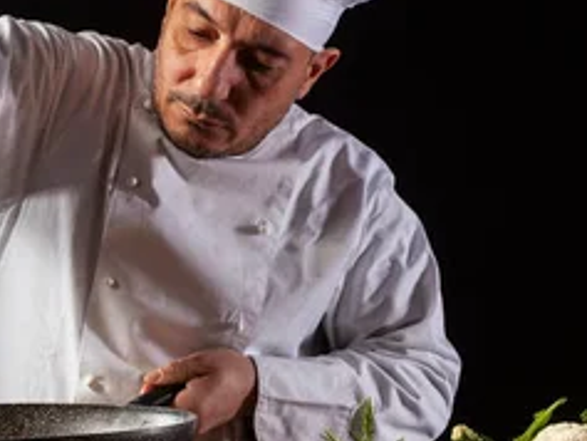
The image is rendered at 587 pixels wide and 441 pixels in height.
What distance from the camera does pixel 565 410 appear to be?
13.4 ft

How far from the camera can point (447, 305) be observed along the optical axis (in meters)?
4.10

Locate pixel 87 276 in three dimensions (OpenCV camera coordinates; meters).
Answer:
(-0.37, 0.10, 3.26)

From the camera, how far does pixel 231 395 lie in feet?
9.67

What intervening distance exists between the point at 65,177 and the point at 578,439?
1.09 m

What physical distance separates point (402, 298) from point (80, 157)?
0.67 metres

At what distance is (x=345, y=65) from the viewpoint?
405cm

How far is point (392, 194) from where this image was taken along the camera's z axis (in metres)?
3.50

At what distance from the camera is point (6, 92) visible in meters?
3.14

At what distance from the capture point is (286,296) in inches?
131

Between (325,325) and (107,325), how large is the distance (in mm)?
499

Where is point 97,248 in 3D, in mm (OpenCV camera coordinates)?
(-350, 51, 3262)

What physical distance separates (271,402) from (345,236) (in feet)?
1.56

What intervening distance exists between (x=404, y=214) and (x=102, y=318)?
66cm

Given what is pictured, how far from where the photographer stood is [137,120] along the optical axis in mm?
3255

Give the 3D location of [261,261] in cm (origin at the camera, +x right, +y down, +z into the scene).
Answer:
(-6, 7, 329)

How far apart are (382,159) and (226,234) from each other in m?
0.66

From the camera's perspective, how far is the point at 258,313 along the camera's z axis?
329 cm
